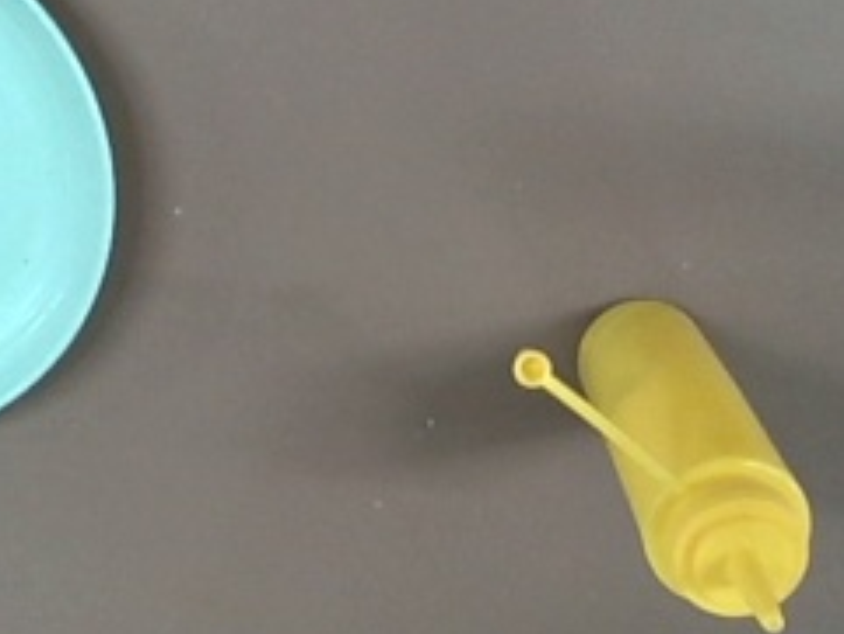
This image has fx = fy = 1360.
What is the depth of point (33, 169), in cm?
48.4
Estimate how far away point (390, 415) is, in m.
0.52
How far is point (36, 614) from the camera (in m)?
0.55
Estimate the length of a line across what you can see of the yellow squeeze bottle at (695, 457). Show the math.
Real size: about 4.6 cm
Edge pixels: (632, 503), (755, 416)
Size in the image = sqrt((755 - 632)^2 + (503 - 416)^2) = 151 px
